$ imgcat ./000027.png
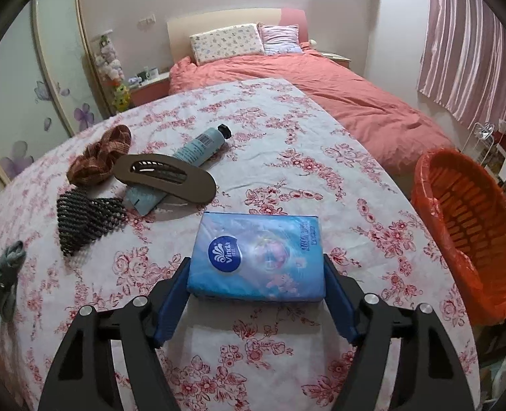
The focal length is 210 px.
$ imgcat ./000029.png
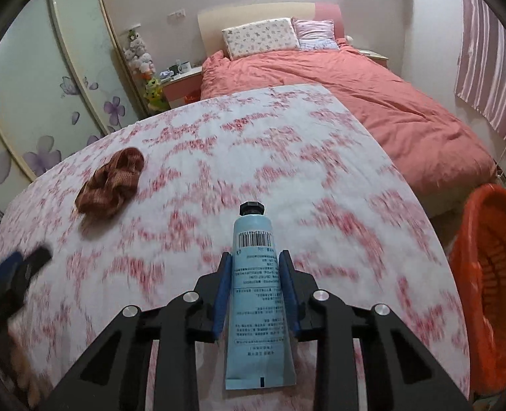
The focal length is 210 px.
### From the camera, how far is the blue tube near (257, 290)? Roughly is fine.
92mm

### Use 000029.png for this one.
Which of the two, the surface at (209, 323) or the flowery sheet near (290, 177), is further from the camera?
The flowery sheet near (290, 177)

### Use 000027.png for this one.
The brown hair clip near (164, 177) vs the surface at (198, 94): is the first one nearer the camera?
Yep

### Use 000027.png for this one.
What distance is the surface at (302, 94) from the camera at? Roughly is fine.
290mm

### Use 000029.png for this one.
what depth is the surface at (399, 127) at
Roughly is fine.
590mm

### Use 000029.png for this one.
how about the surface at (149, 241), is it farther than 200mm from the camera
Nope

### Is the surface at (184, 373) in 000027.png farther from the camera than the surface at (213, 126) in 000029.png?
Nope

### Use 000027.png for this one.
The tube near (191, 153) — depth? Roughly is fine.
171mm

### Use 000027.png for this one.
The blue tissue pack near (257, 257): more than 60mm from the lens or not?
Yep

